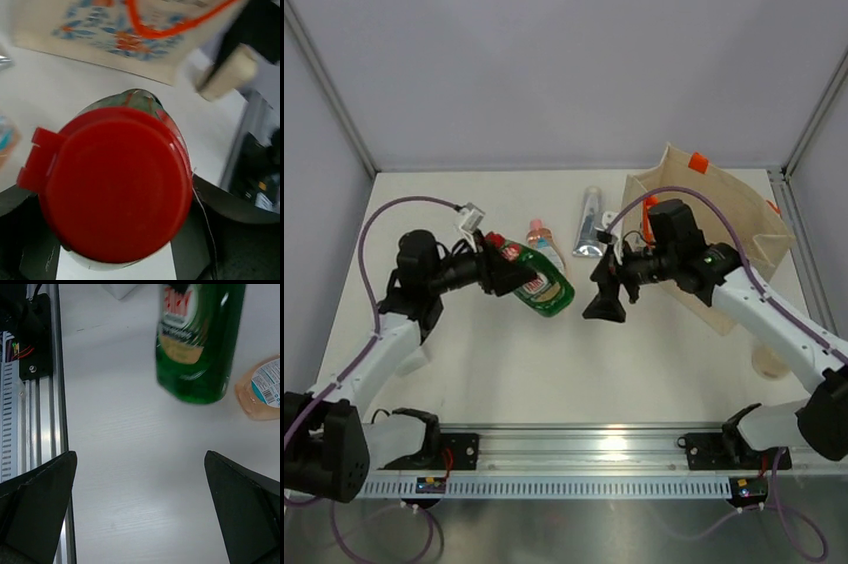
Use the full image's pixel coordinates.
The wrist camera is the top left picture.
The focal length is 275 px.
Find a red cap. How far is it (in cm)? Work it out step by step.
Position in the image: (116, 183)
Endpoints: (50, 226), (171, 132)
Size in pixels = sqrt((171 - 50)^2 + (226 - 132)^2) = 153 px
True size: about 4.0 cm
Distance from the camera = focal length * true size / size in pixels = 275 * 4.0 / 153 = 7.2 cm
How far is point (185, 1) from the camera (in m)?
0.379
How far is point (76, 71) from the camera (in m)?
0.461
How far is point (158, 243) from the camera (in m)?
0.071
